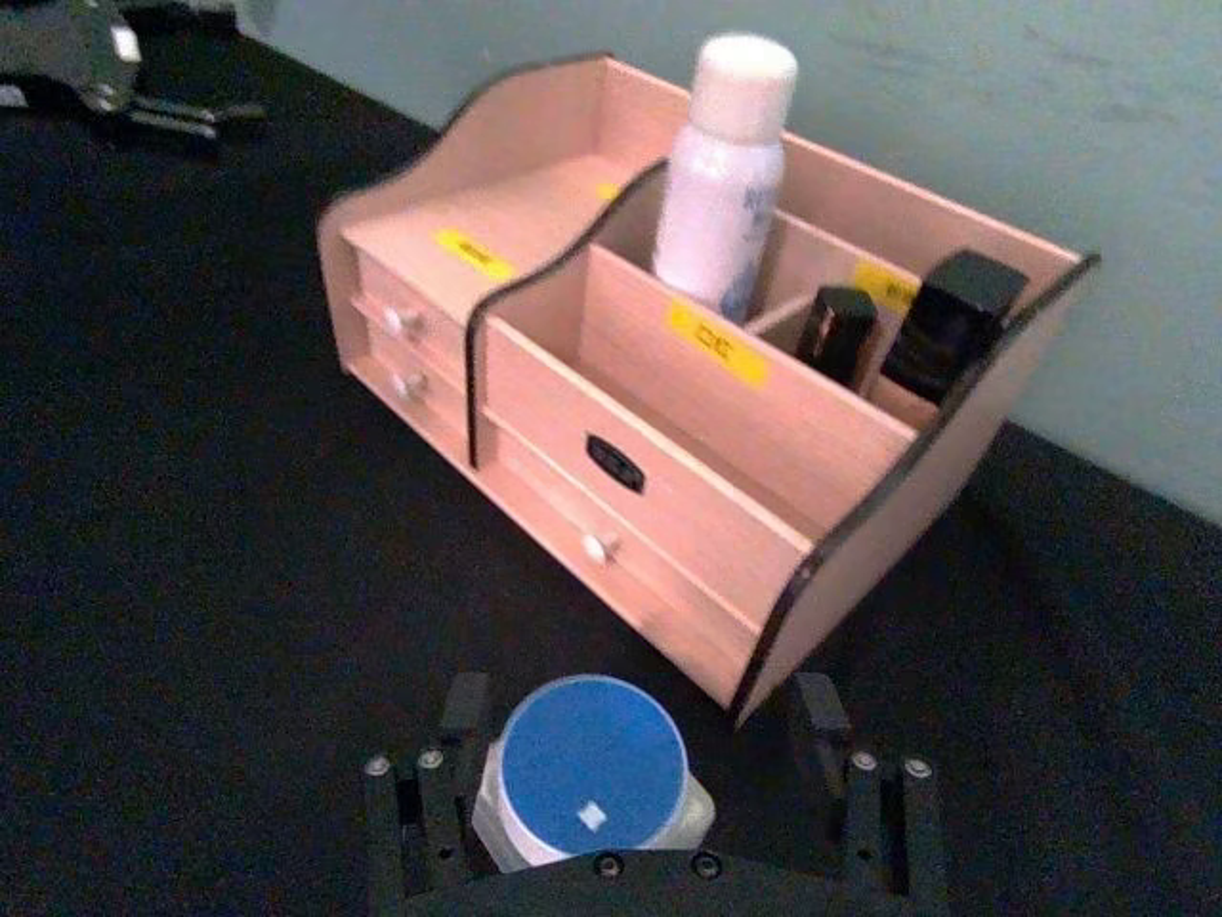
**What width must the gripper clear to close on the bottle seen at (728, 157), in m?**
0.041

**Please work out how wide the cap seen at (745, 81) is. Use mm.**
33

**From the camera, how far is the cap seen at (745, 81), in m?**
0.253

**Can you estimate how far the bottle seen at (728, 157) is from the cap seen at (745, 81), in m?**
0.026

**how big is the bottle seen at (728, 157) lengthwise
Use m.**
0.094

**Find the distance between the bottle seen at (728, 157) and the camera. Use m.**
0.269

